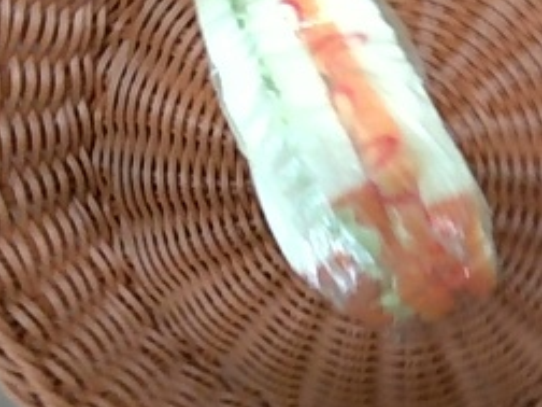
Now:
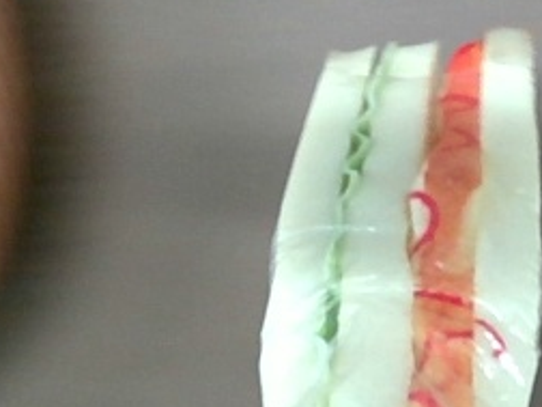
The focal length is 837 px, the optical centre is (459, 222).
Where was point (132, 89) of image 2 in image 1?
out of view
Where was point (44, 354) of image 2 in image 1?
out of view
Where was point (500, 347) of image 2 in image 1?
moved
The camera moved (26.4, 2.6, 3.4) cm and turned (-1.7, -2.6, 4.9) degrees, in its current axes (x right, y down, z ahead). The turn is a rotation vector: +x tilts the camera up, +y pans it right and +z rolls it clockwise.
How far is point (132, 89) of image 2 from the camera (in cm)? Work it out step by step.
Match in image 1: out of view, so can't triangulate
Depth by eye ≈ 27.9 cm
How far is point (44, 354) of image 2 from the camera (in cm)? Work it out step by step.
Match in image 1: out of view, so can't triangulate
Depth by eye ≈ 30.3 cm
